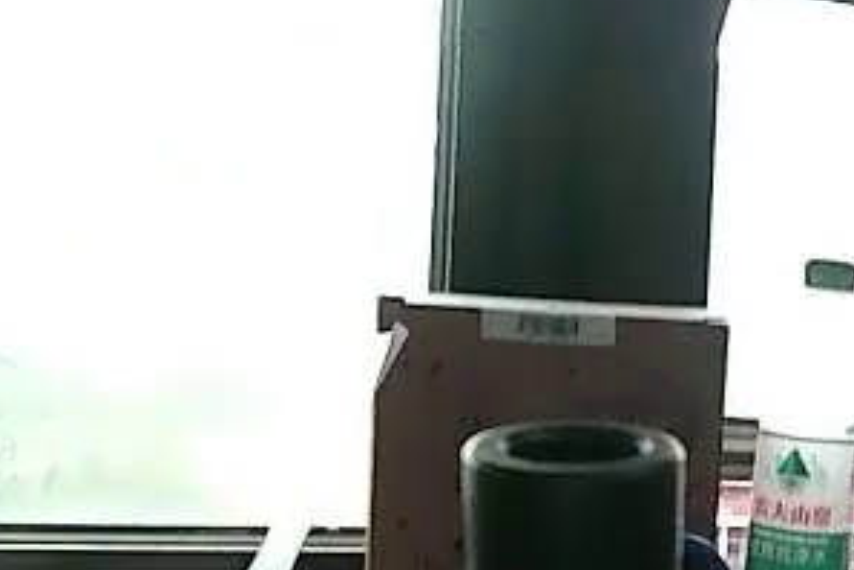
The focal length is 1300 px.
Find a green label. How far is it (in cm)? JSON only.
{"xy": [783, 557], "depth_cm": 75.9}
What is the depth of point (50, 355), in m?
0.761
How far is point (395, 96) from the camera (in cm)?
78.5
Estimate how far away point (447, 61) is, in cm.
75.2
